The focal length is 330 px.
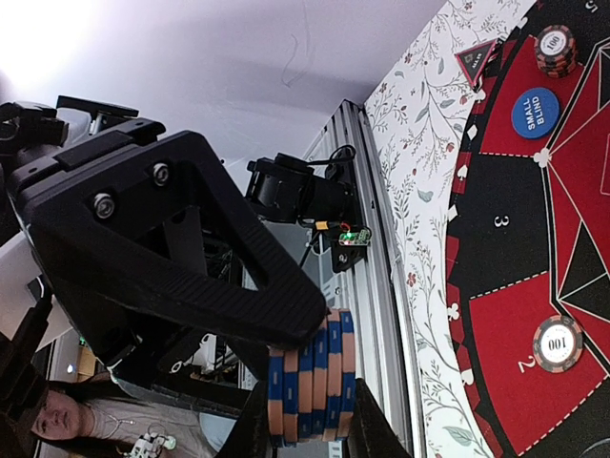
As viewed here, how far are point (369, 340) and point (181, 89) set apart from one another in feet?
1.742

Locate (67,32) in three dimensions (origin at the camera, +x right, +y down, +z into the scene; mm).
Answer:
(-428, -347, 398)

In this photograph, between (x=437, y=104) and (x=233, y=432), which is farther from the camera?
(x=437, y=104)

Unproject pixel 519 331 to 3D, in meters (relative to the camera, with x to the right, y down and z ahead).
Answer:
(0.158, 0.077, 0.197)

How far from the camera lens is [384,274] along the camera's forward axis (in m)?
0.368

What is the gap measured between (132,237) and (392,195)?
340 millimetres

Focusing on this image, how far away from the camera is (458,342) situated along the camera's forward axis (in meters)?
0.247

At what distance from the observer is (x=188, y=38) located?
0.455 m

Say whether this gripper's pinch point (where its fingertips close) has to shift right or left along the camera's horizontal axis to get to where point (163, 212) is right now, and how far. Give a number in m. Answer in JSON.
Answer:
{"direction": "left", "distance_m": 0.047}

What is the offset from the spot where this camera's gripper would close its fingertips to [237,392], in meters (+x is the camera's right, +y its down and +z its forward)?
(-0.027, 0.008, 0.014)

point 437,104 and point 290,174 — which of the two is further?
point 290,174

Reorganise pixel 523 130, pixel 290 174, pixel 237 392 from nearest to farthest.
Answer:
1. pixel 237 392
2. pixel 523 130
3. pixel 290 174

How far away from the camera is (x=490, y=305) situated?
228 millimetres

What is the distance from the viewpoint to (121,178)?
8.2 cm

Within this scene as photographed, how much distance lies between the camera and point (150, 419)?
790 mm

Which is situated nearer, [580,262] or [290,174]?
[580,262]

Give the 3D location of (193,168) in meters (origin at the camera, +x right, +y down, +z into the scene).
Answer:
(-0.035, -0.018, 0.097)

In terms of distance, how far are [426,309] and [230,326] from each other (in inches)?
10.60

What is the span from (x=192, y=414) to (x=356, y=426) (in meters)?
0.984

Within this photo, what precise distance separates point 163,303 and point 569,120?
11.14 inches

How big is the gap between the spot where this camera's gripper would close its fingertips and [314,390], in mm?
31

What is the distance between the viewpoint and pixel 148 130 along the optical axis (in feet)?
0.359

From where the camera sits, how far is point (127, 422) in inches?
30.36

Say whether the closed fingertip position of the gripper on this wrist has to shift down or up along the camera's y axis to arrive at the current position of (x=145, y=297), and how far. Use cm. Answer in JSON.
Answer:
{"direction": "up", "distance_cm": 3.6}

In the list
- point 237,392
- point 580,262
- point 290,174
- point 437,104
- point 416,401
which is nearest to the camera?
point 237,392

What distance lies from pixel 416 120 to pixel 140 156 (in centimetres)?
35.7

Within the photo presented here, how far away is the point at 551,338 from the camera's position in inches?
6.70
